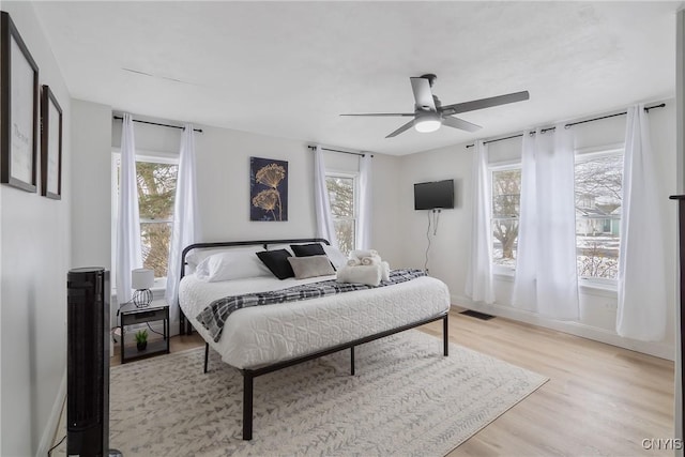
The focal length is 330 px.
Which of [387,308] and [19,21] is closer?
[19,21]

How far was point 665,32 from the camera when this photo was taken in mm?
2104

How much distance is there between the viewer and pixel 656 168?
332 centimetres

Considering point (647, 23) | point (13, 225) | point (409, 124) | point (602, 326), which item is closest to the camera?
point (13, 225)

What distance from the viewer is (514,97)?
2.39 m

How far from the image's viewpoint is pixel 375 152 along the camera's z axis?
5.81m

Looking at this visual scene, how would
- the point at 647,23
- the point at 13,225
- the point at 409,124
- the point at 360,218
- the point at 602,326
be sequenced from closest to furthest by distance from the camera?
the point at 13,225 → the point at 647,23 → the point at 409,124 → the point at 602,326 → the point at 360,218

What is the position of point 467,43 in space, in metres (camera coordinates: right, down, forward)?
(0.84, -1.24, 2.21)

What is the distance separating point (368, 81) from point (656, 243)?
3269mm

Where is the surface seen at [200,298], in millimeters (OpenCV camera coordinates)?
(-1264, 620, 2939)

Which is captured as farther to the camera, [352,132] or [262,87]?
[352,132]

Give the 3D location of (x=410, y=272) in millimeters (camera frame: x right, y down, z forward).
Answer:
(738, 477, 3580)

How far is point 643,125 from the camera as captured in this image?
333cm

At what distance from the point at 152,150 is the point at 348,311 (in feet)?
9.90

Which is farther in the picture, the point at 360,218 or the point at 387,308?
the point at 360,218

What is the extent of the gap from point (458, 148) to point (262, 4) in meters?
4.08

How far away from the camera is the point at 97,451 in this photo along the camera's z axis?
1.67 meters

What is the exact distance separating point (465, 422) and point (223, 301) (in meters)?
1.89

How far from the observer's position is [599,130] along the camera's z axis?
377 centimetres

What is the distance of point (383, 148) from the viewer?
17.9 ft

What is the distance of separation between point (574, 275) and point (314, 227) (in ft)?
11.2

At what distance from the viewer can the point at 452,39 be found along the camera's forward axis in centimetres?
215

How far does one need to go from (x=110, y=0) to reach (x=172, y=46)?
0.47 m
